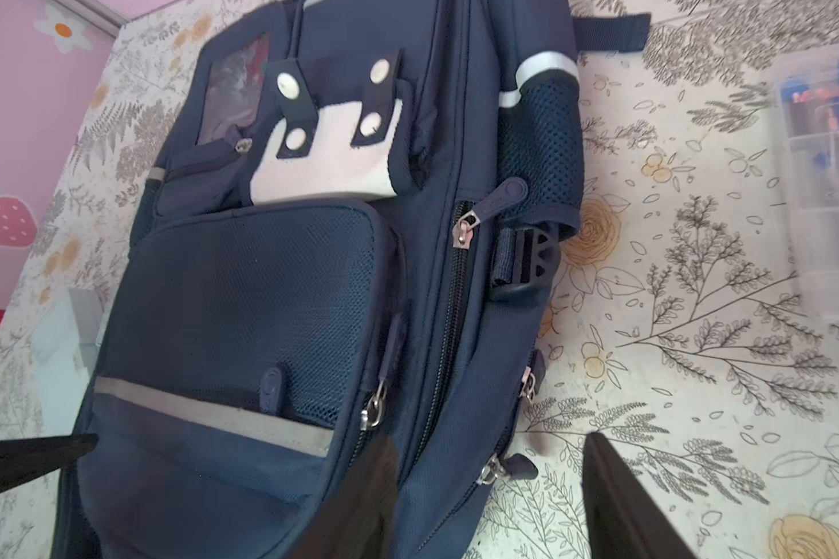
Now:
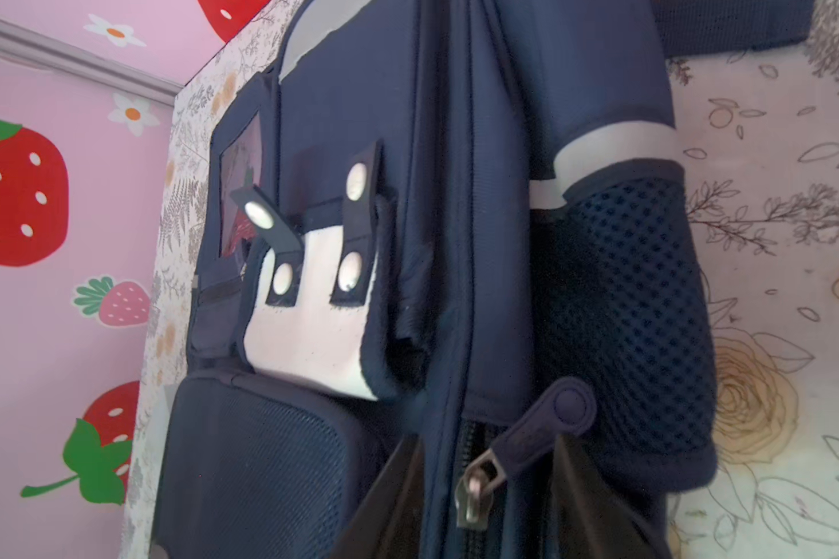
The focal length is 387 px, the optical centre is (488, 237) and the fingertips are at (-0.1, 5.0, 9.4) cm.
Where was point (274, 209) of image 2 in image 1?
[304, 83]
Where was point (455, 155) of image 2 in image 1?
[454, 57]
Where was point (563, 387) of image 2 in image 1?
[510, 181]
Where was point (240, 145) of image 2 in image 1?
[240, 56]
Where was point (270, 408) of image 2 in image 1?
[288, 215]
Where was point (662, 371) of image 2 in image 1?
[564, 176]
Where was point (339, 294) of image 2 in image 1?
[361, 138]
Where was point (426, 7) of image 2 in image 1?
out of view
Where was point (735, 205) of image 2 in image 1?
[601, 129]
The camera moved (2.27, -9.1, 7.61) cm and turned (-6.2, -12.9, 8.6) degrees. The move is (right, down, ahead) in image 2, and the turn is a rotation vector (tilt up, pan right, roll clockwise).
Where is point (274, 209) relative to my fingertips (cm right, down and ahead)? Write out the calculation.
In image 1: (304, 83)
Lens distortion: small, but non-square pixels can throw off triangulation
Estimated depth ≈ 17.2 cm
Right of the camera = (x - centre x) * depth / focal length = (274 - 488) * 17.2 / 387 = -9.5 cm
Down from the camera = (y - centre y) * depth / focal length = (209 - 237) * 17.2 / 387 = -1.2 cm
From the fingertips = (right, down, depth) - fingertips = (-9.5, -1.2, 17.2) - (-0.1, 5.0, 9.4) = (-9.4, -6.2, 7.8) cm
Between the fingers? no
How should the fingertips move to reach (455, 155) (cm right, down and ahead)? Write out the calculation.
In image 1: (454, 57)
Lens distortion: small, but non-square pixels can throw off triangulation
Estimated depth ≈ 12.8 cm
Right of the camera ≈ -1.1 cm
Down from the camera ≈ -2.5 cm
From the fingertips = (right, down, depth) - fingertips = (-1.1, -2.5, 12.8) - (-0.1, 5.0, 9.4) = (-1.0, -7.5, 3.4) cm
Between the fingers? no
